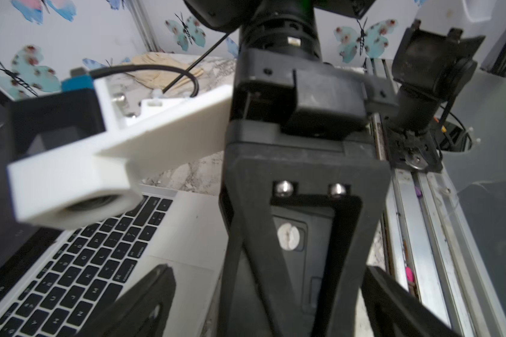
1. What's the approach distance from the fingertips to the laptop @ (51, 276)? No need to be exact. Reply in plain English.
In the gripper's forward direction, the gap from the tips to the laptop @ (51, 276) measures 8 cm.
